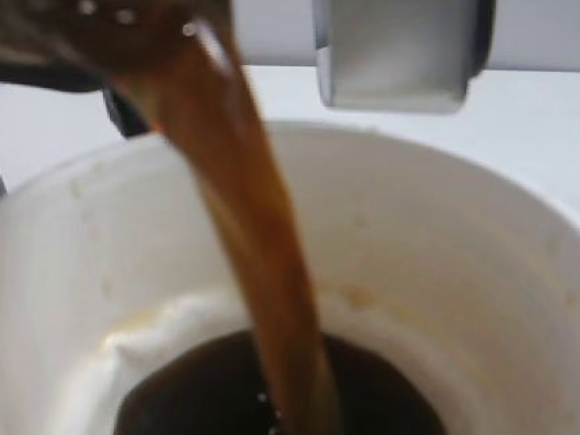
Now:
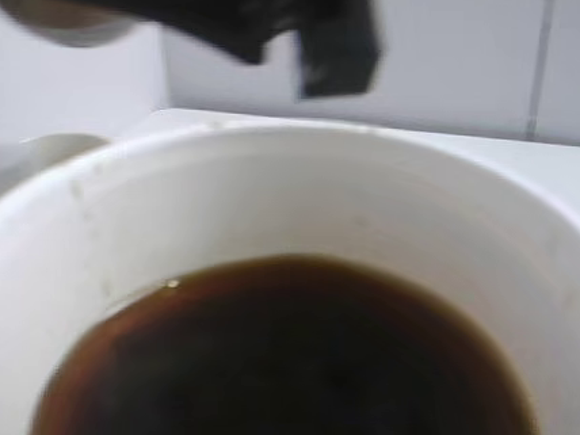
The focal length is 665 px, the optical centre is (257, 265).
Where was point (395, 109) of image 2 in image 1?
[282, 44]
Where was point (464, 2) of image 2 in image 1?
out of view
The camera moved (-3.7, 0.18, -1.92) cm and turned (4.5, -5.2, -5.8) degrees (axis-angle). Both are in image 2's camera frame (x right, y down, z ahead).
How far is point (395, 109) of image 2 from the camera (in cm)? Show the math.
Same point in image 1: (282, 44)
Lens distortion: small
Corrected for the turn = (282, 44) rotated by (-4.5, 5.2, 5.8) degrees = (361, 105)
Disparity in x = 361 − 395 = -34 px
Pixels from centre = 361 − 257 = 104 px
Depth = (focal length × move right − pixels from centre × move ahead) ÷ disparity = (665 × (-3.7) − 104 × (-1.92)) ÷ (-34) = (-2460.5 − (-199.68)) ÷ (-34) = -2260.82 ÷ (-34) = 66.5 cm
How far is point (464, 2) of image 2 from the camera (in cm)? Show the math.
Same point in image 1: out of view, so can't triangulate
Estimated depth ≈ 60.2 cm
